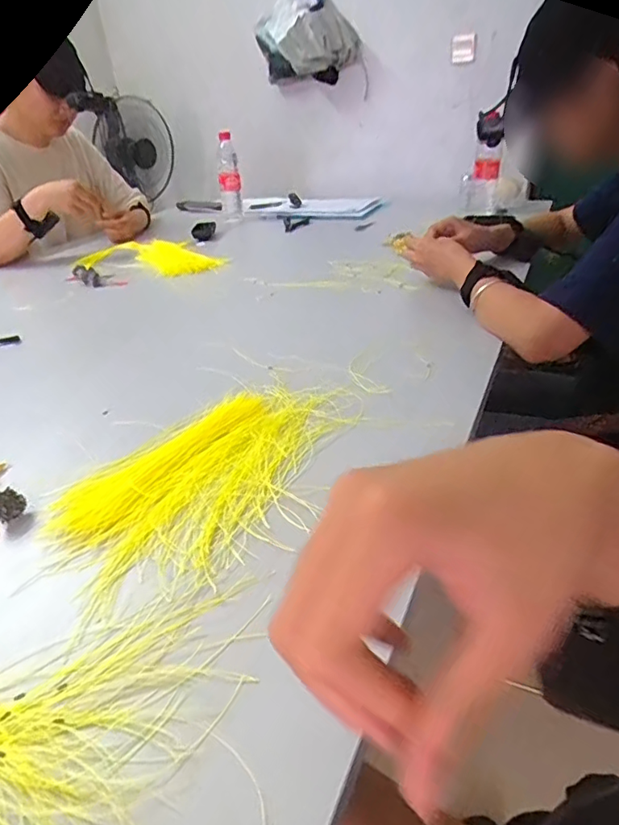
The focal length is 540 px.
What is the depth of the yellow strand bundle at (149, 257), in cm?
112.4
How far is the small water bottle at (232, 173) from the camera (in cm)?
136.3
